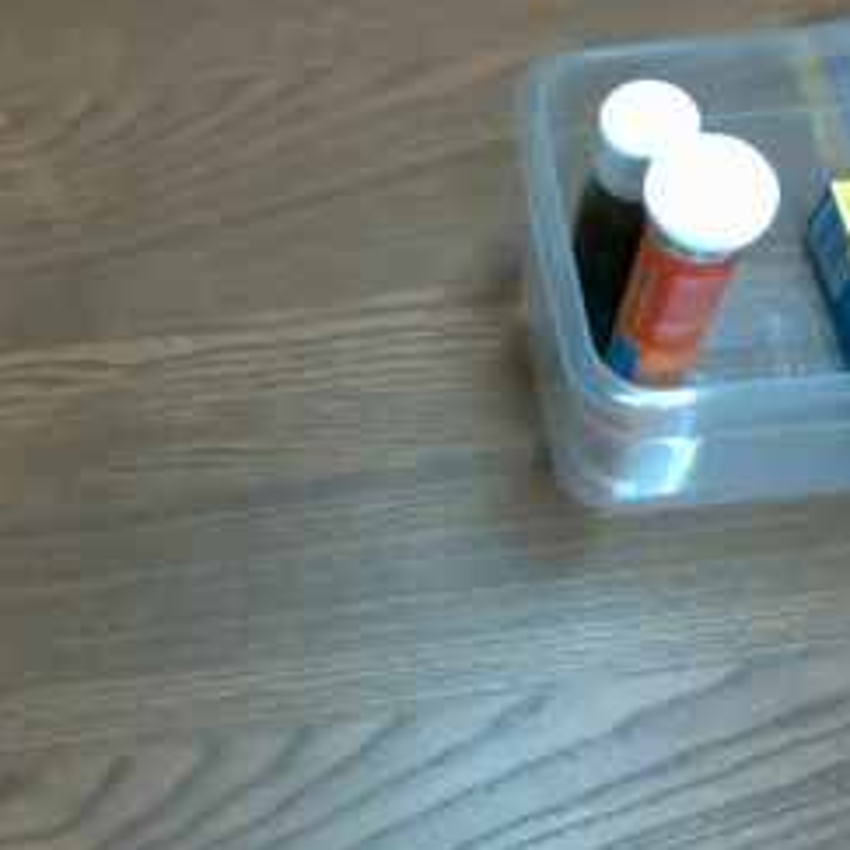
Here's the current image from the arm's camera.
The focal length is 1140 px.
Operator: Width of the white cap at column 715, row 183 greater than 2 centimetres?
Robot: Yes
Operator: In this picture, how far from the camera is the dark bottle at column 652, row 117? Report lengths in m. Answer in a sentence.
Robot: The distance from the camera to the dark bottle at column 652, row 117 is 0.332 metres.
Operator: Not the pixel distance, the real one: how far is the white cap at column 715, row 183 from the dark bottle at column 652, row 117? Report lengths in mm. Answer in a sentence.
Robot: The vector from the white cap at column 715, row 183 to the dark bottle at column 652, row 117 has a length of 49 millimetres.
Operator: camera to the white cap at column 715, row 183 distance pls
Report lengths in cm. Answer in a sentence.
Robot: Seen from the camera, the white cap at column 715, row 183 lies at a depth of 29.4 centimetres.
